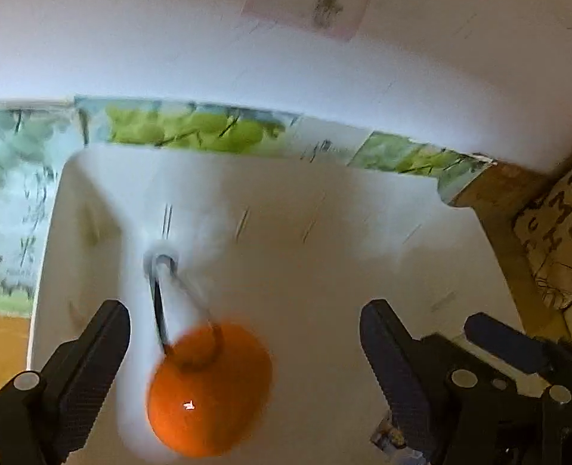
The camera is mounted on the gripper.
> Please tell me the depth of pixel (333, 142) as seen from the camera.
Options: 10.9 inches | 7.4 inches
10.9 inches
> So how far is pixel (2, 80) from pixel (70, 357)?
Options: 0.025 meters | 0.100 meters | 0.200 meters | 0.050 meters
0.200 meters
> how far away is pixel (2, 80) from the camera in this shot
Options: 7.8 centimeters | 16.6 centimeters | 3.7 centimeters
16.6 centimeters
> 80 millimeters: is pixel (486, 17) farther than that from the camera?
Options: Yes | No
Yes
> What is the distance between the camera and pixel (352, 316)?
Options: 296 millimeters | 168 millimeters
296 millimeters
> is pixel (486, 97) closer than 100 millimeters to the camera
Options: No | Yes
No
